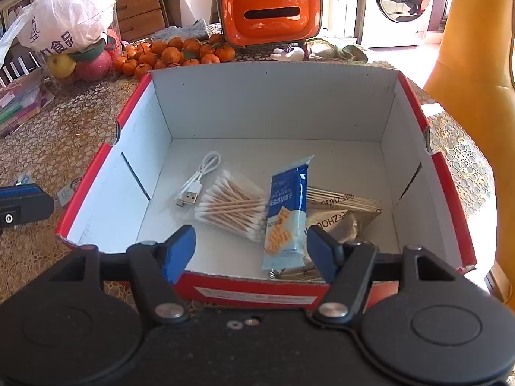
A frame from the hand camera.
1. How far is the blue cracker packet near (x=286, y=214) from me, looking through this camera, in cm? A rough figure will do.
The depth is 22 centimetres.
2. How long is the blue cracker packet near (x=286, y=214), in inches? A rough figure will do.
Best guess, 4 inches.
